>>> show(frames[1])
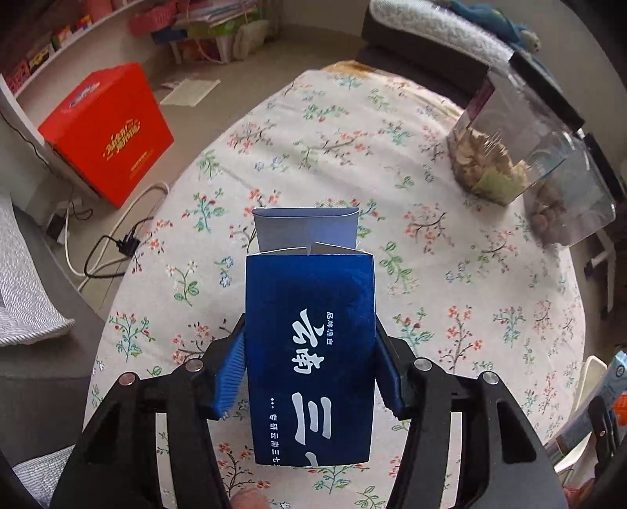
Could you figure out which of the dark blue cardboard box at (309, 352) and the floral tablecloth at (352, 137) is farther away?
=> The floral tablecloth.
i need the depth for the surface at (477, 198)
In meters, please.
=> 0.217 m.
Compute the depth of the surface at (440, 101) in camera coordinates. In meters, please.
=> 0.247 m.
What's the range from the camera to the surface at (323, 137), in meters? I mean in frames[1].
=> 0.227 m.
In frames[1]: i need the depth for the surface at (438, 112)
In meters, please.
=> 0.244 m.
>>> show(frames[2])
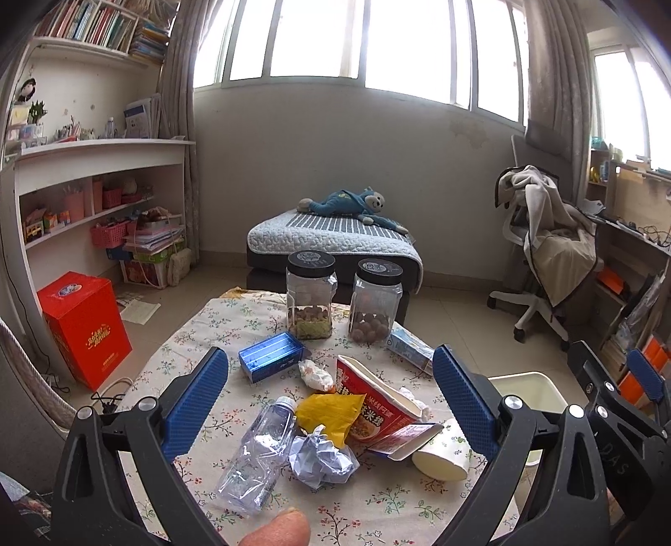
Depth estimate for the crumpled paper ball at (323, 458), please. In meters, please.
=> 0.230 m.
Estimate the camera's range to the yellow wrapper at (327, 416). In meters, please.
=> 0.302 m.
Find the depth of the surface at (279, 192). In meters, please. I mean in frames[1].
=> 0.206 m.
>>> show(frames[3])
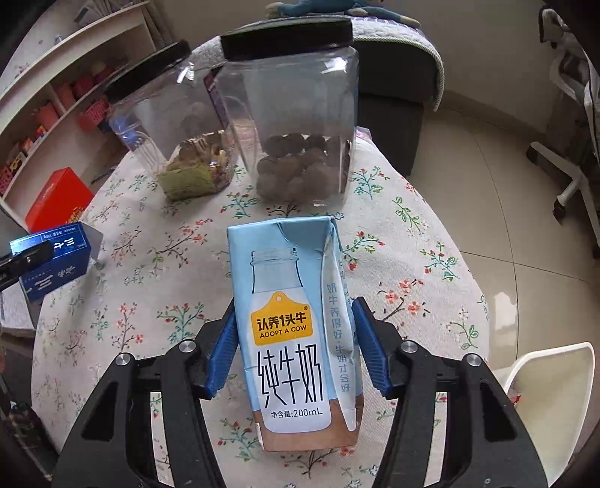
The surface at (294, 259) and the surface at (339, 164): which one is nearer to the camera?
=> The surface at (294, 259).
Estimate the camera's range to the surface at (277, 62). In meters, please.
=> 0.116 m.
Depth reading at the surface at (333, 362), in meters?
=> 0.089 m.
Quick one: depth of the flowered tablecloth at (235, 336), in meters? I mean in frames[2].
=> 0.508 m.
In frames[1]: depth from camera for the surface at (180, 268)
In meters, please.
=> 0.178 m.
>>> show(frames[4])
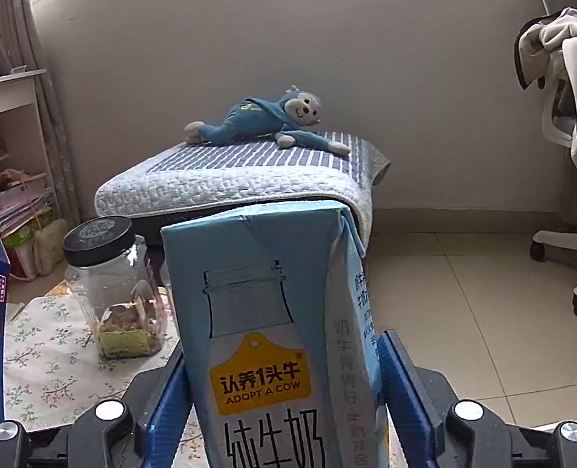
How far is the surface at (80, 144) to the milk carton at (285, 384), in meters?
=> 1.520 m.
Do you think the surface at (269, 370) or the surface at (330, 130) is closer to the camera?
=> The surface at (269, 370).
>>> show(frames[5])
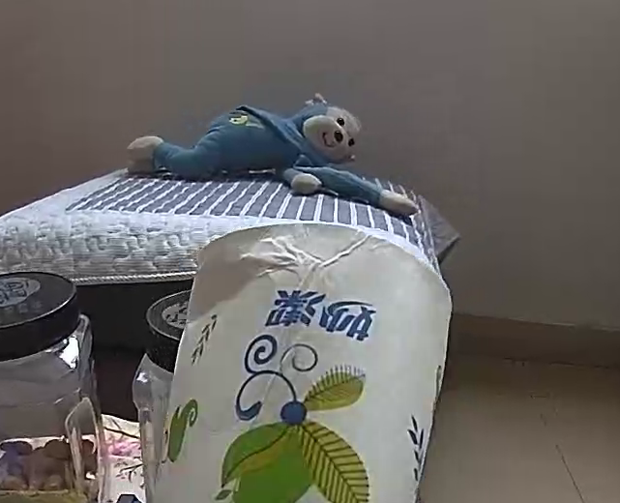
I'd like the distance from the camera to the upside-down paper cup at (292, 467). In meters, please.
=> 0.081 m.
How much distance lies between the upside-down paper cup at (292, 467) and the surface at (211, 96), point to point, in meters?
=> 1.153 m.
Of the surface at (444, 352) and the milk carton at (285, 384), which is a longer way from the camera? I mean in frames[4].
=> The surface at (444, 352).
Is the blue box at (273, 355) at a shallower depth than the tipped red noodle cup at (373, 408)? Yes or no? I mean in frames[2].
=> No.
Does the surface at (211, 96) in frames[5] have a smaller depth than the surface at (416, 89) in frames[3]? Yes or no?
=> No.
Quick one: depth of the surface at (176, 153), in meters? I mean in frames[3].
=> 0.208 m.
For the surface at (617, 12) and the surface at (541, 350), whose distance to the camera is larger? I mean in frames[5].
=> The surface at (541, 350).
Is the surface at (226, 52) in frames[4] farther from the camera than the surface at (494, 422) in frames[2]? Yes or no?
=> Yes.
